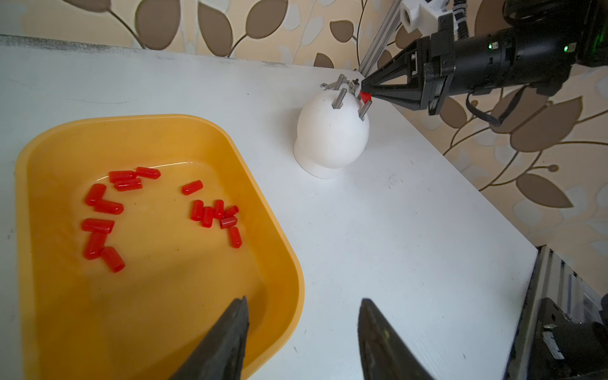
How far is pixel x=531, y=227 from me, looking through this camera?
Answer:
0.557 m
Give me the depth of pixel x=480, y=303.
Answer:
0.342 m
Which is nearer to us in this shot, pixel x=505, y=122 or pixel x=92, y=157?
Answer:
pixel x=92, y=157
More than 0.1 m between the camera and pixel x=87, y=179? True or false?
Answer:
true
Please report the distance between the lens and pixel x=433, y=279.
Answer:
0.333 m
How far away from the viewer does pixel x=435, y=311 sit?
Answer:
0.300 m
